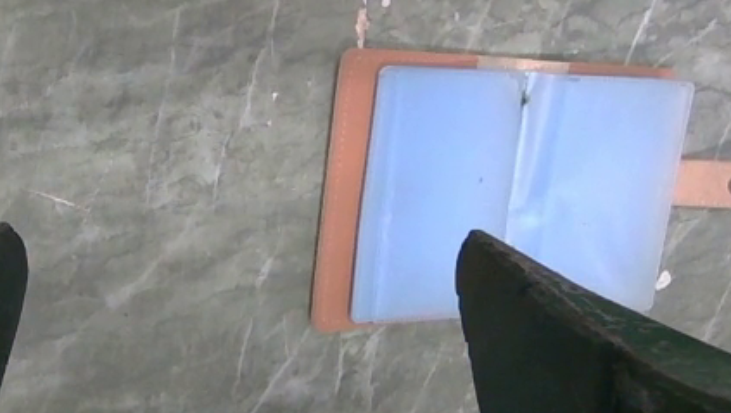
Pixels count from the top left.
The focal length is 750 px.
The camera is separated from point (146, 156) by 23.4 centimetres.
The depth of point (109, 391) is 25.1 centimetres.
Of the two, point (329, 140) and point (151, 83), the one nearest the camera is point (151, 83).
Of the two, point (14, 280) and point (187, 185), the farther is point (187, 185).
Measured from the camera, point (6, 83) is 20.6 centimetres away.
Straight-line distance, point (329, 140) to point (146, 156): 6.5 centimetres.
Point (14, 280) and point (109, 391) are 12.6 centimetres apart.
